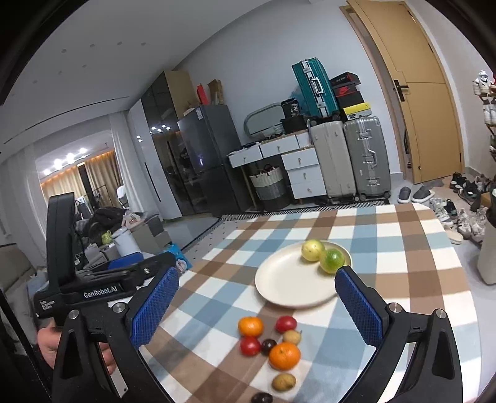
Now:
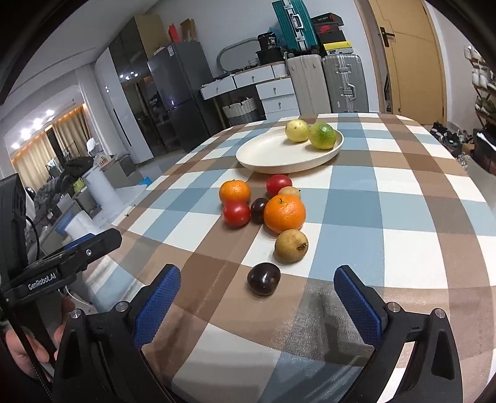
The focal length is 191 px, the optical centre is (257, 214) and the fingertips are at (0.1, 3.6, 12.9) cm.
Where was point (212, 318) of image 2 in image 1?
out of view
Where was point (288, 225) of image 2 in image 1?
[284, 367]
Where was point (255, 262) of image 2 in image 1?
[259, 386]
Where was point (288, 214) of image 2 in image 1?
[285, 361]
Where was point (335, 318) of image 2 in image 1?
out of view
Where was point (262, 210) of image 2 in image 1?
[269, 350]
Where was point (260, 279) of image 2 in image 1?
[260, 399]
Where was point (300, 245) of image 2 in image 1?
[289, 385]
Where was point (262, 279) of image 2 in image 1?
[262, 399]
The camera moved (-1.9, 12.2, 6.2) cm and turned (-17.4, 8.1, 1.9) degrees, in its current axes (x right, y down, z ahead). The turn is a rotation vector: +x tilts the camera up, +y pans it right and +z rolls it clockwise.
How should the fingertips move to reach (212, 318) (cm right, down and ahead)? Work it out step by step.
In image 1: out of view, so can't triangulate
Depth ≈ 14.3 cm
Right of the camera ≈ -3.9 cm
Down from the camera ≈ 8.9 cm
From the fingertips = (right, down, depth) - fingertips = (-3.9, 8.9, 14.3) - (0.1, 3.6, 12.9) = (-4.0, 5.3, 1.4) cm
Between the fingers? no
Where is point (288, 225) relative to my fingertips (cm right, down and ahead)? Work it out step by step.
In image 1: (284, 367)
Lens distortion: too large to triangulate
Depth ≈ 17.9 cm
Right of the camera = (x - centre x) × depth / focal length = (288 - 257) × 17.9 / 191 = 2.9 cm
Down from the camera = (y - centre y) × depth / focal length = (225 - 214) × 17.9 / 191 = 1.0 cm
From the fingertips = (right, down, depth) - fingertips = (2.9, 1.0, 17.9) - (0.1, 3.6, 12.9) = (2.8, -2.6, 5.0) cm
Between the fingers? no
